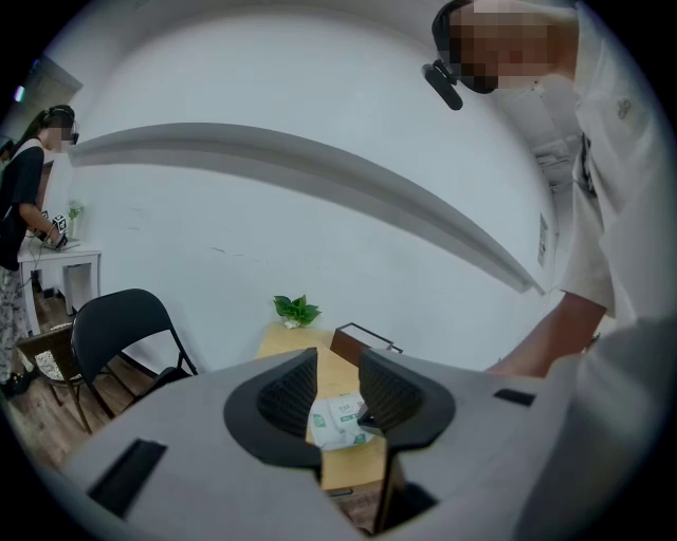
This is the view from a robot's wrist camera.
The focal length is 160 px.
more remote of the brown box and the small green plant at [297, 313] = The small green plant
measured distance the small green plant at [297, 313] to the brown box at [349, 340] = 248mm
